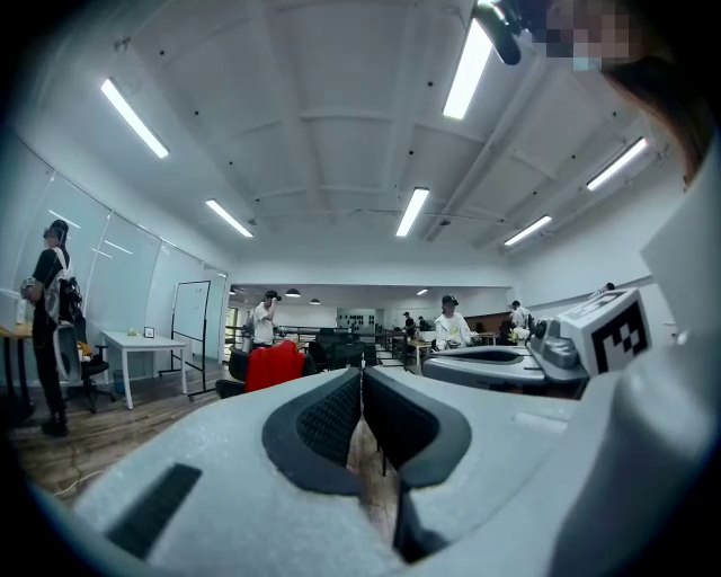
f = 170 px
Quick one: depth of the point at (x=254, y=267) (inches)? 169.9in
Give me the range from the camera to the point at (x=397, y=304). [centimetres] 566.5cm
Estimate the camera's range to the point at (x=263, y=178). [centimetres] 273.8cm
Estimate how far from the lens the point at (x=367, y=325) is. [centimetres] 575.4cm
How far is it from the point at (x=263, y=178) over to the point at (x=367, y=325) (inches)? 199.9in
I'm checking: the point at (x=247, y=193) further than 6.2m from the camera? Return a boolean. False
